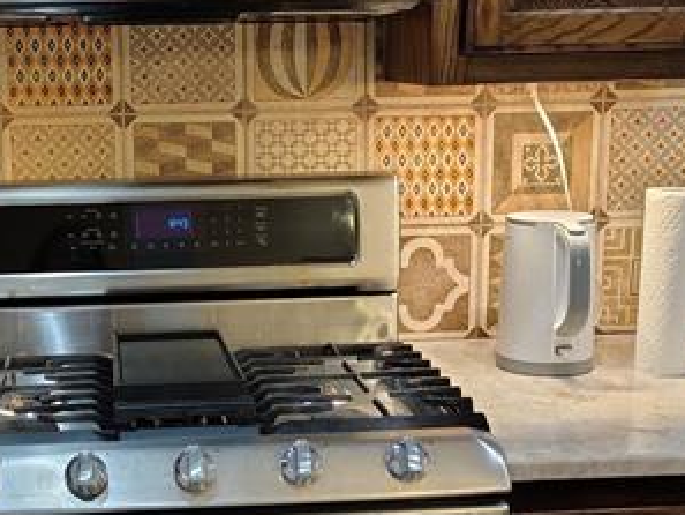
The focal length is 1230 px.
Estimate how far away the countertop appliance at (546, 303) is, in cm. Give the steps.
Edge pixels: (550, 211), (544, 376)
True span ≈ 25.3 cm
Span in pixels = √((550 - 544)² + (376 - 211)²) = 165 px
Distance = focal length × true span / span in pixels = 1230 × 25.3 / 165 = 188.6 cm
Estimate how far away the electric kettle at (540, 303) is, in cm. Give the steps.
Edge pixels: (552, 211), (543, 375)
True span ≈ 25.2 cm
Span in pixels = √((552 - 543)² + (375 - 211)²) = 164 px
Distance = focal length × true span / span in pixels = 1230 × 25.2 / 164 = 189.0 cm
